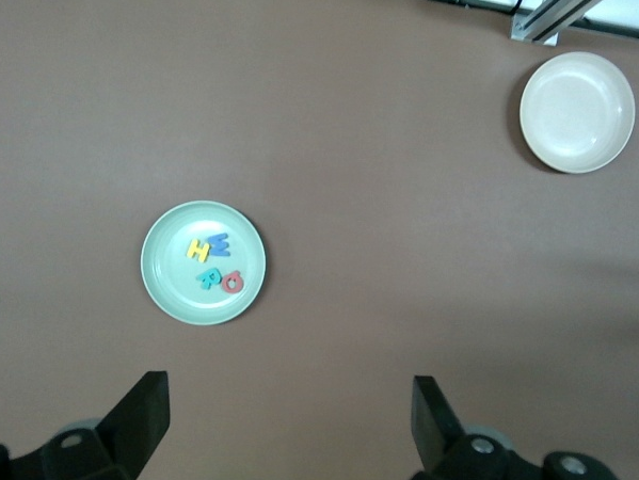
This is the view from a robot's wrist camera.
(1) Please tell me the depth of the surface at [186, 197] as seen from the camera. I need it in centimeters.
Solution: 67.8
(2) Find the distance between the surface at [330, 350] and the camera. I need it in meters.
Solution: 0.699
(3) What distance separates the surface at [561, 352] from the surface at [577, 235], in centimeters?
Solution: 20.9
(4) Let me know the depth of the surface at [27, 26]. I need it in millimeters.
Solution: 656
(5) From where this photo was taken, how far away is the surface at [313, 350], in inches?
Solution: 27.4
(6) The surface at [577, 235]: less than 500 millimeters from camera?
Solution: No
